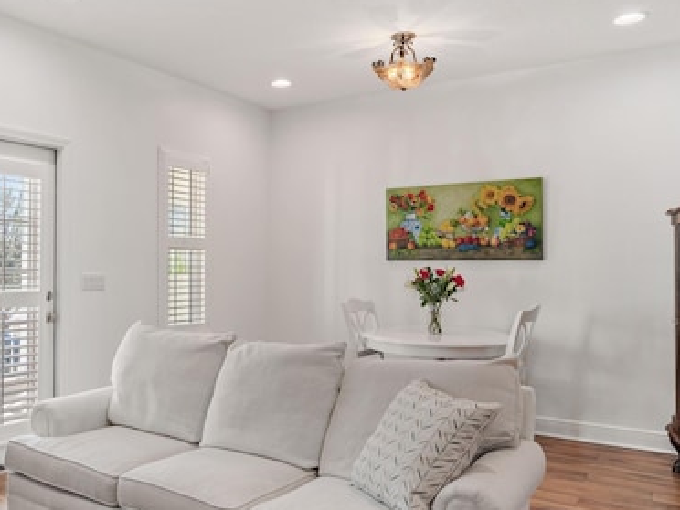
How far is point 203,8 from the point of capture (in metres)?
3.89

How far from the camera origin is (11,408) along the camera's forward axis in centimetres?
394

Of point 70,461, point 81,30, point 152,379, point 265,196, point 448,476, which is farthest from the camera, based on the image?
point 265,196

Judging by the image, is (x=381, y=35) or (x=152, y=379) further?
(x=381, y=35)

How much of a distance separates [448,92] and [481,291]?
1.67m

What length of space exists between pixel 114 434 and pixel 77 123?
2348 mm

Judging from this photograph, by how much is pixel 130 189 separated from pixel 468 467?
3.44 metres

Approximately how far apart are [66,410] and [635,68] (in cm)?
445

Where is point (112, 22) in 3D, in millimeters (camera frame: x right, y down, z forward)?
(-1451, -1481, 4062)

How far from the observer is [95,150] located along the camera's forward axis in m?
4.53

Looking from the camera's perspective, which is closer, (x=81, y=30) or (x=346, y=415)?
(x=346, y=415)

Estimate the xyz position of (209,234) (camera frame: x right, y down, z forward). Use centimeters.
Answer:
(-115, -18, 567)

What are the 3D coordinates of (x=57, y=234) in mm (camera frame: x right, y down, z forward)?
(-1883, -135, 4209)

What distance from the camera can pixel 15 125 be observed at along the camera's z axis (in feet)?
12.9

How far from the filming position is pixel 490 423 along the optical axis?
2393 millimetres

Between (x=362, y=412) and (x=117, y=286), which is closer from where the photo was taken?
(x=362, y=412)

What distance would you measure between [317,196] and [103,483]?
4.06 m

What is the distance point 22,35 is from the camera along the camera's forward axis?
3.99m

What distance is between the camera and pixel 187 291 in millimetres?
5411

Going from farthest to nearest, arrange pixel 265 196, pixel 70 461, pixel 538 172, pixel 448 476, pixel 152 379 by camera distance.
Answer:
pixel 265 196 > pixel 538 172 > pixel 152 379 > pixel 70 461 > pixel 448 476

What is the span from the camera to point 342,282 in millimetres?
6143

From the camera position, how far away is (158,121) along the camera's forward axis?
5.12m

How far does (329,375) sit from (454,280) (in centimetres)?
205
